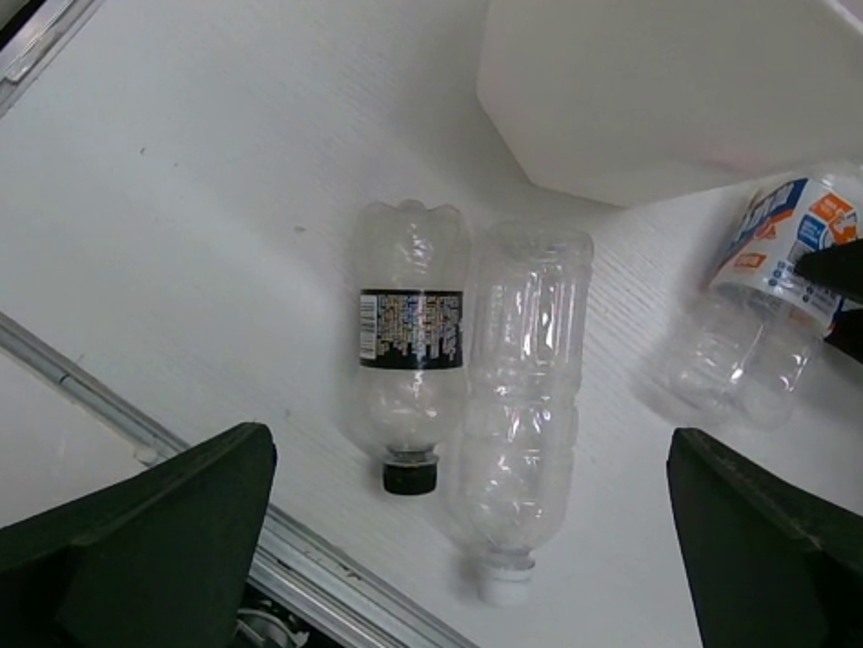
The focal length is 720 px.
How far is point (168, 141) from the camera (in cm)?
39.0
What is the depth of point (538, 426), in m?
0.388
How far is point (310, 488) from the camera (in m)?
0.411
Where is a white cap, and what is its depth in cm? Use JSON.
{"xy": [503, 587], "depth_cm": 39.4}
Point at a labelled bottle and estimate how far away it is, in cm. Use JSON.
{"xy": [410, 250], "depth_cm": 36.6}
